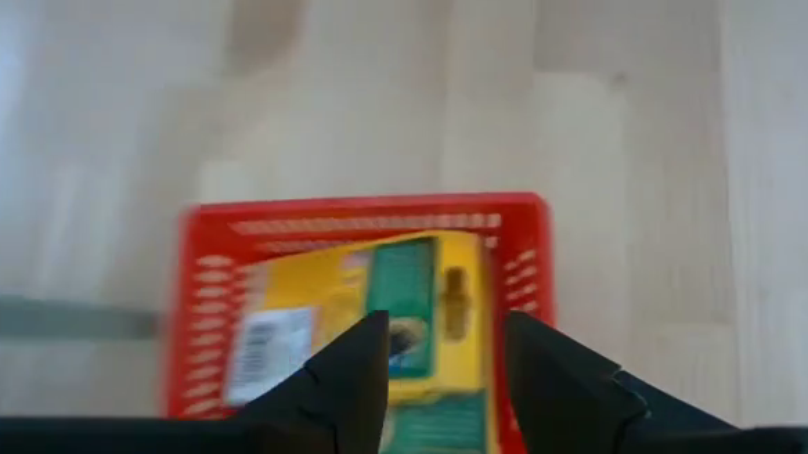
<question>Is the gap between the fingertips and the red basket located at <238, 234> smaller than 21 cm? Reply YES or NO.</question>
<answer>YES</answer>
